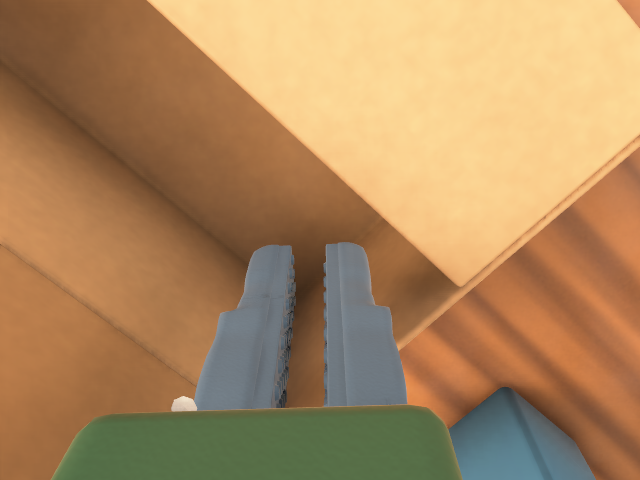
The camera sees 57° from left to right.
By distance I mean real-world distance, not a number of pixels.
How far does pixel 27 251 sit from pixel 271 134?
11.5 cm

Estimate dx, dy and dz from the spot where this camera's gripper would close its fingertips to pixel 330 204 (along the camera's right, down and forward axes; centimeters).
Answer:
(0.8, -2.5, 9.6)

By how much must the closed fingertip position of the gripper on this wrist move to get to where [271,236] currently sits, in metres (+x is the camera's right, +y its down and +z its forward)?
(-0.020, -0.010, 0.102)

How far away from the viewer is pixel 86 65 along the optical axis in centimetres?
24.2

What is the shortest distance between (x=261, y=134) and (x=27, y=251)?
0.369ft

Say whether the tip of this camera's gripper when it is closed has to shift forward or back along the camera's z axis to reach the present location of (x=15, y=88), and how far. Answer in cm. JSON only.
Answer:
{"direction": "forward", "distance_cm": 6.5}

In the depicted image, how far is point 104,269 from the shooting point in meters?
0.19

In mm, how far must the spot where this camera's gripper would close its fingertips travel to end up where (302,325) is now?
89

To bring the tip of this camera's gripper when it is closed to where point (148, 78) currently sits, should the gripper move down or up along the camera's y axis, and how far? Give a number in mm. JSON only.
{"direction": "up", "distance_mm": 76}

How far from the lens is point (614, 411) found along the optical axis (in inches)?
12.23

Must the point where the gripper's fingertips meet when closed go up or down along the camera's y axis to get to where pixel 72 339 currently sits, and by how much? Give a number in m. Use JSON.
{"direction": "down", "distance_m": 0.018}

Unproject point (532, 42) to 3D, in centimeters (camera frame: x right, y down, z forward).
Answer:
(5.2, -4.9, 14.4)

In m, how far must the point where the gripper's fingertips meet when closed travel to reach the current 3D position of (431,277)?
0.04

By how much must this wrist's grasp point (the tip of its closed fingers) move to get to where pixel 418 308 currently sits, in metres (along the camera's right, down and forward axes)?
(0.034, 0.013, 0.015)

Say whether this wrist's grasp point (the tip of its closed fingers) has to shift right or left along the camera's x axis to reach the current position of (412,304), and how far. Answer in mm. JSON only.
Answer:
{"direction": "right", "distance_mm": 33}

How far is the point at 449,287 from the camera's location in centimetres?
17.7

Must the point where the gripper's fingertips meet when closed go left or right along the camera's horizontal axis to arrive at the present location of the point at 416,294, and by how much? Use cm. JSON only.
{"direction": "right", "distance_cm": 3.4}

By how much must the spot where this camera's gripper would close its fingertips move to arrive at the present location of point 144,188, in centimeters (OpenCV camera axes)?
(-7.3, -3.1, 8.5)

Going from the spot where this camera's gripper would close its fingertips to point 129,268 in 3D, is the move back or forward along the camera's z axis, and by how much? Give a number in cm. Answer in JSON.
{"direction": "forward", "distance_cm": 3.4}

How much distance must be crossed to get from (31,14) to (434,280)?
19.0 cm
